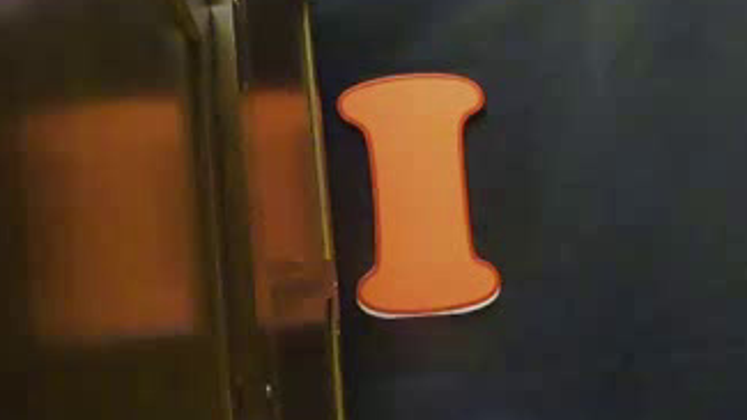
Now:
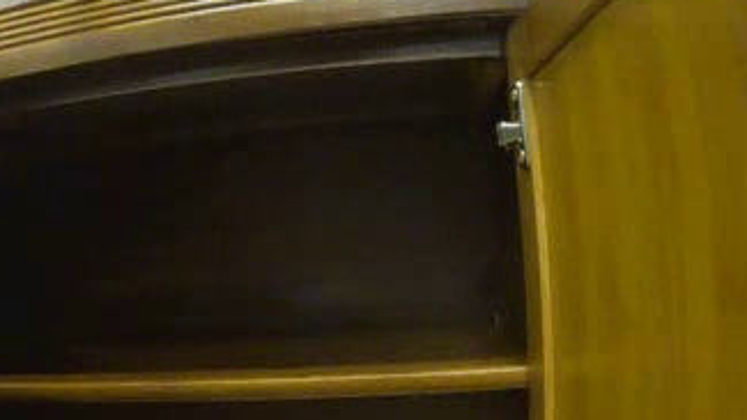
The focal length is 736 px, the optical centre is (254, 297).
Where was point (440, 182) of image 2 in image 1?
hidden
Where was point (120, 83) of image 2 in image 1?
out of view
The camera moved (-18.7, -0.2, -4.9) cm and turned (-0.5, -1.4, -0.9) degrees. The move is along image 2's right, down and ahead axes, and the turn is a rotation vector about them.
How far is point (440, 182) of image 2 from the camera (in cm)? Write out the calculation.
Match in image 1: hidden, so can't triangulate
Depth ≈ 84.9 cm
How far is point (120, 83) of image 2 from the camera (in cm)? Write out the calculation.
Match in image 1: out of view, so can't triangulate
Depth ≈ 51.4 cm
